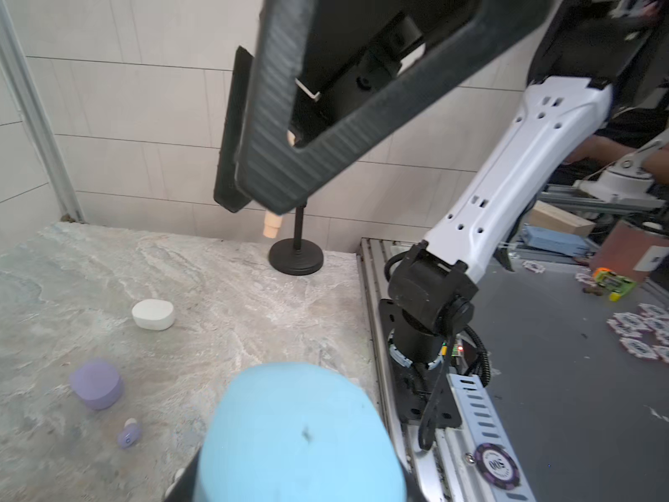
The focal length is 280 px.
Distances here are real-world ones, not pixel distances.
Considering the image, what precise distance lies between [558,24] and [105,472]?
0.608 meters

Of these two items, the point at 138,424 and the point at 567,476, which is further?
the point at 567,476

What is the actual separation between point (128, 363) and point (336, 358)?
28.1cm

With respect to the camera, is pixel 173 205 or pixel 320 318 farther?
pixel 173 205

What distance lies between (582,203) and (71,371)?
133.9 centimetres

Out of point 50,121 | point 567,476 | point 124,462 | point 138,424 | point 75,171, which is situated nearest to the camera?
point 124,462

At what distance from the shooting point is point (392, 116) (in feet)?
0.251

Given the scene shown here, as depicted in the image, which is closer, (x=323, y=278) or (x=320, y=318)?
(x=320, y=318)

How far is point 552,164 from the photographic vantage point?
323 millimetres

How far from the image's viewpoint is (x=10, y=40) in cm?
46.5

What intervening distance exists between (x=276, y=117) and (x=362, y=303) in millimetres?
456

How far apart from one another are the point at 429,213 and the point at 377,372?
1.304ft

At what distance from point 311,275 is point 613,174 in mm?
1094

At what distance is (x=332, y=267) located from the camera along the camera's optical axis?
574 millimetres

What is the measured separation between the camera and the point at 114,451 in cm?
25.0

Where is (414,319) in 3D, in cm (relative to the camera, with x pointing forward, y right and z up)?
(37.6, 10.0, -8.5)

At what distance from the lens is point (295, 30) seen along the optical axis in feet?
0.210

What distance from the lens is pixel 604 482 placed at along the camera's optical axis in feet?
1.058

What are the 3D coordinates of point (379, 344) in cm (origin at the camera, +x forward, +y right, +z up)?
(41.7, 6.2, -12.9)

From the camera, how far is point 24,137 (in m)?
0.516

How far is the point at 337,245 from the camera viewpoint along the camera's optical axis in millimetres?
703

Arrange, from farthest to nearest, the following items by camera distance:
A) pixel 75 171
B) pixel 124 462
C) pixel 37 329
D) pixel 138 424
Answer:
pixel 75 171 → pixel 37 329 → pixel 138 424 → pixel 124 462

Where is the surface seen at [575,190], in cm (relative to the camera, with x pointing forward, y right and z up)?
(111.1, 81.4, 18.9)
